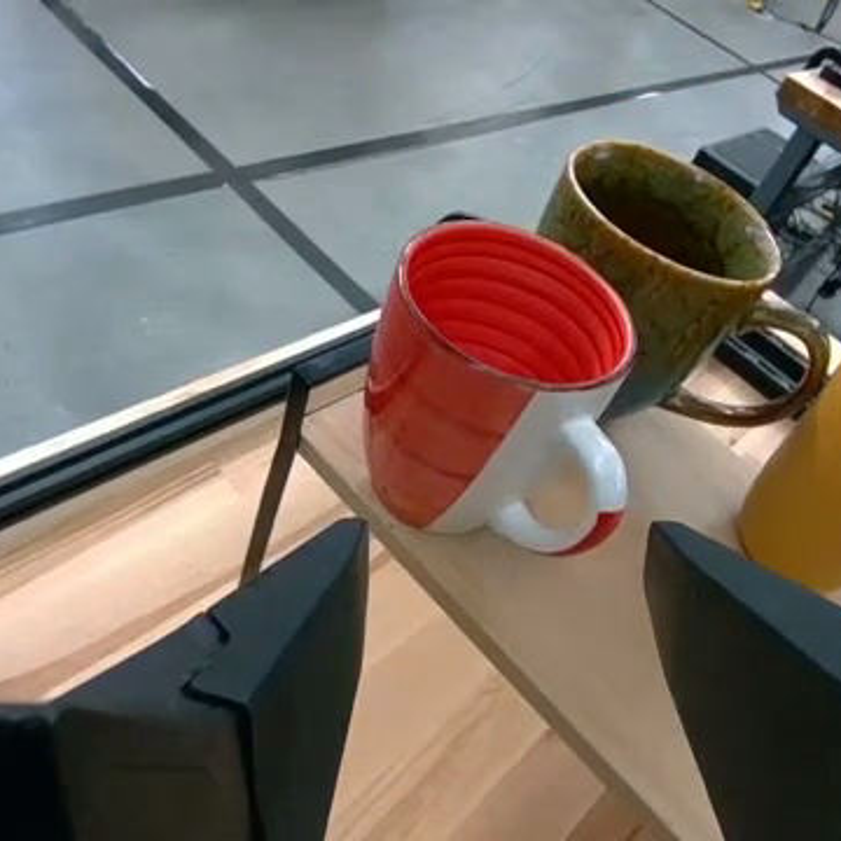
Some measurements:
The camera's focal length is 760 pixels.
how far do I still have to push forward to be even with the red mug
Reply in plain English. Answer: Around 0.126 m to go.
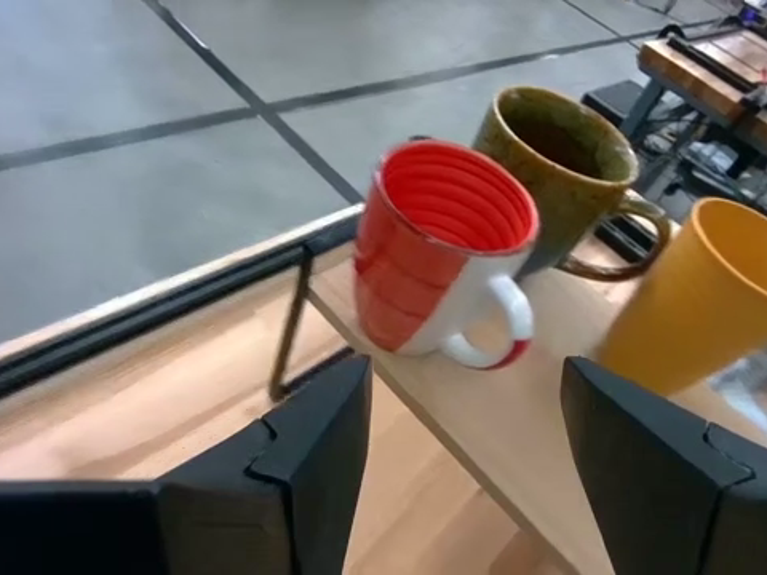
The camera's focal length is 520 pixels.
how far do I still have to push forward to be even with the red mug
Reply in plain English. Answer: Around 0.127 m to go.
